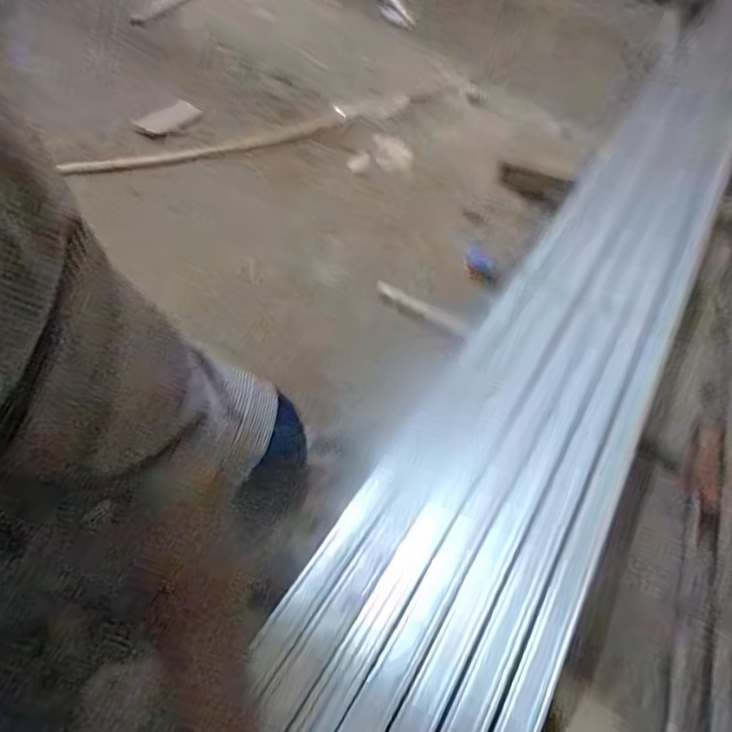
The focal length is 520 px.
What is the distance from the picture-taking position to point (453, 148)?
1.51m

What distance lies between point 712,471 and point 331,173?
1.08m

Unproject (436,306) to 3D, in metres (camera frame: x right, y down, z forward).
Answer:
(0.144, -0.123, 1.068)

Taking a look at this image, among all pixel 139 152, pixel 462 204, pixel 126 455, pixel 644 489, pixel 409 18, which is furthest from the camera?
pixel 409 18

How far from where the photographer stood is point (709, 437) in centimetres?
97.6

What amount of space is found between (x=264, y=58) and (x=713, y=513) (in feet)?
5.62

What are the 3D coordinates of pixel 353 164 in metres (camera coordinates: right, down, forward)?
(-0.036, -0.551, 1.417)

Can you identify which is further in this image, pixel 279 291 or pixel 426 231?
pixel 426 231

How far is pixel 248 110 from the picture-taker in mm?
1524

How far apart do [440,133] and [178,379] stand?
4.769 ft

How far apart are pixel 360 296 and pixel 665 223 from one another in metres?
0.92

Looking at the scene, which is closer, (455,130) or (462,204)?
(462,204)

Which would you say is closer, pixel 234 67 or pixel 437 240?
pixel 437 240

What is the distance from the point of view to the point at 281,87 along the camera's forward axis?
157.0 centimetres

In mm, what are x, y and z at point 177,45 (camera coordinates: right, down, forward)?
(-606, -1028, 1658)

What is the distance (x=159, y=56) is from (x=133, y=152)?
0.65 m

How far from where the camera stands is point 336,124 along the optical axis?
1.50 metres

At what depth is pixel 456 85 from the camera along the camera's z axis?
184.8 cm

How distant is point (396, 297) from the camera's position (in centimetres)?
105.4

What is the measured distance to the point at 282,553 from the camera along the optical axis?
25.46 inches

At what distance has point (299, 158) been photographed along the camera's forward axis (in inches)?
52.88

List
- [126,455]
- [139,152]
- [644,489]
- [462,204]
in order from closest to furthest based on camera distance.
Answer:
[126,455] < [644,489] < [139,152] < [462,204]

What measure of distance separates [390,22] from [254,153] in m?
1.30
